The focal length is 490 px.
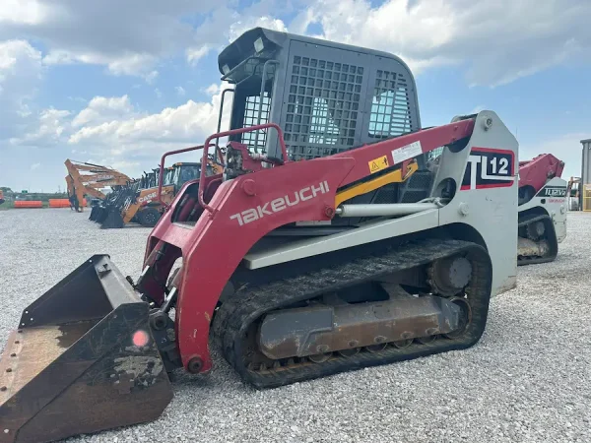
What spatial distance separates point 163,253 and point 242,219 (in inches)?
61.0

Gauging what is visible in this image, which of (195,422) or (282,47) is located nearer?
(195,422)

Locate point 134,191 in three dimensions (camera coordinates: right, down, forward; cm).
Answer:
(-685, -128, 2081)

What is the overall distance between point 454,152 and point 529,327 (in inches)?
77.9

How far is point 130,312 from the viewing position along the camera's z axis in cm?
301

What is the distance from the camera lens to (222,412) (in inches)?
123

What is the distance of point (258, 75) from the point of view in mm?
4801

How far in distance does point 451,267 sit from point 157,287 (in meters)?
2.75

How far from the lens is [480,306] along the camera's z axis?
4414 mm

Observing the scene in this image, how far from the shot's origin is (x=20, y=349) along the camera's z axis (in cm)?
360

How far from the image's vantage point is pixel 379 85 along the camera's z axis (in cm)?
454

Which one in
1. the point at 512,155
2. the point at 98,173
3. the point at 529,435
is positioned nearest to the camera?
the point at 529,435

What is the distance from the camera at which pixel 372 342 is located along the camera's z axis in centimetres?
386

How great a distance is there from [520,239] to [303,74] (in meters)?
6.83

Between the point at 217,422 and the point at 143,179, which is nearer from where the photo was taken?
the point at 217,422

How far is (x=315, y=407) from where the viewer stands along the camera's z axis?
3.19 meters

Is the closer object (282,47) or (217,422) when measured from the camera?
(217,422)

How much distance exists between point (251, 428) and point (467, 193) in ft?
9.28

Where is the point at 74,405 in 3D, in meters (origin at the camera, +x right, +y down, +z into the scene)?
(-1.27, 1.06, 2.81)

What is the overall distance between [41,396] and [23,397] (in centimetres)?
9

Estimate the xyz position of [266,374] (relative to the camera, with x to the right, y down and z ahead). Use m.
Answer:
(-0.21, 1.10, 3.52)

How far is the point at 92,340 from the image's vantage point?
2.89 meters

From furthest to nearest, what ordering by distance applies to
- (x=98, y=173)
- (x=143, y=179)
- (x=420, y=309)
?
(x=98, y=173) > (x=143, y=179) > (x=420, y=309)
